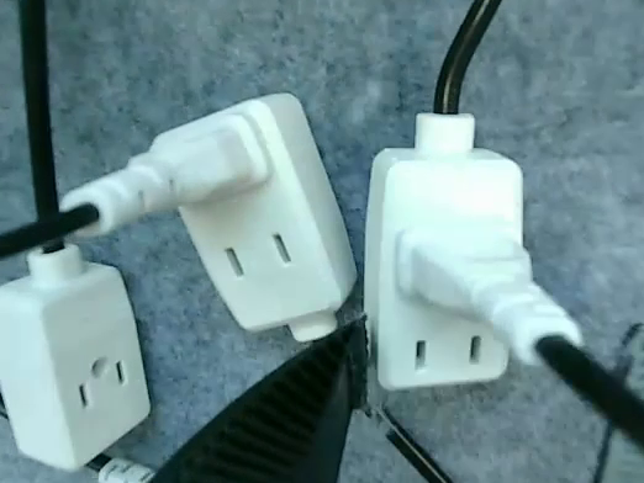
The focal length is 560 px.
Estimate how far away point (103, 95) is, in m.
0.134
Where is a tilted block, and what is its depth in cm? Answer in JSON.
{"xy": [278, 229], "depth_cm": 11.5}
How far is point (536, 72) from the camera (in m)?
0.114
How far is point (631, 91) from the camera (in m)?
0.112
